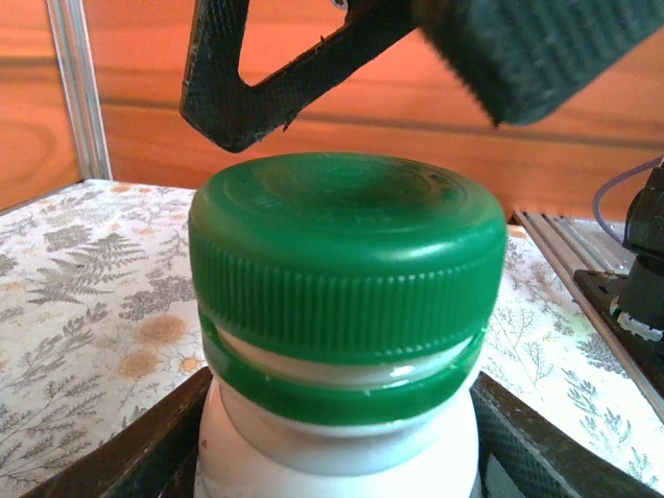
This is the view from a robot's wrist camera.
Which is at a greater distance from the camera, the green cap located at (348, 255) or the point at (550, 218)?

the point at (550, 218)

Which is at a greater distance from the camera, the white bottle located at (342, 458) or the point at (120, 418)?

the point at (120, 418)

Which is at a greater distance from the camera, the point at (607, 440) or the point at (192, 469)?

the point at (607, 440)

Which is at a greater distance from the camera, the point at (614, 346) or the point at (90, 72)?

the point at (90, 72)

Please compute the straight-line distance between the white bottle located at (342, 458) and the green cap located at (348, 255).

3.3 centimeters

